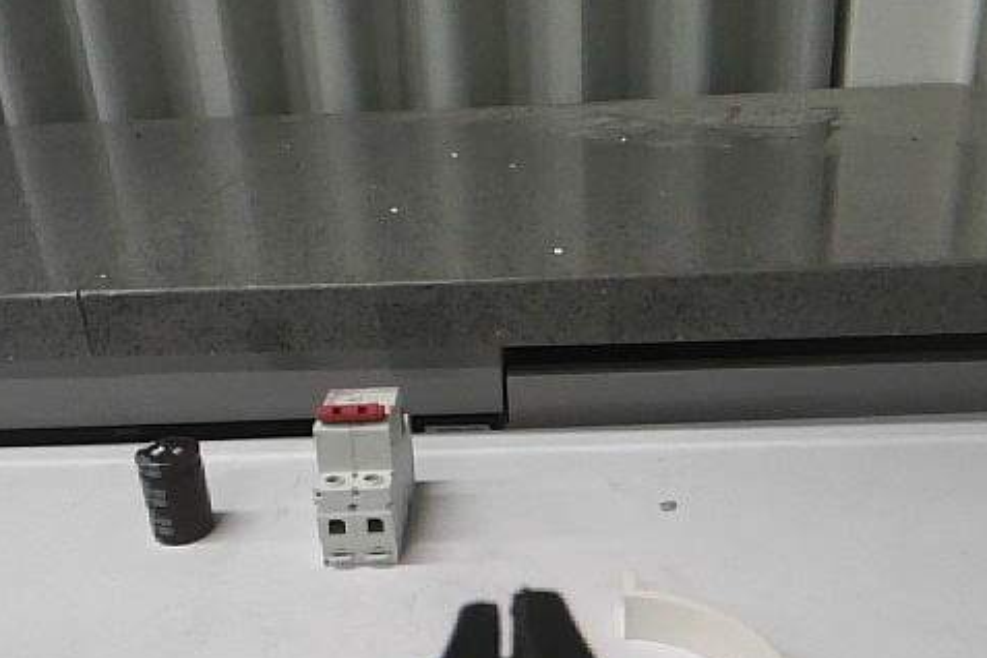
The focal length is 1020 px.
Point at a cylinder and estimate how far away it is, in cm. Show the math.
Position in the image: (170, 468)
Edges: (164, 440), (187, 543)
Apparent size = √((187 − 164)² + (543 − 440)²) = 106 px
Actual size ≈ 5.2 cm
Distance from the camera = focal length × actual size ÷ apparent size = 1020 × 5.2 ÷ 106 = 50.0 cm
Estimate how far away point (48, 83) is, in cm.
111.2
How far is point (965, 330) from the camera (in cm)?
54.0
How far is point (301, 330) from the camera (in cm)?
55.8
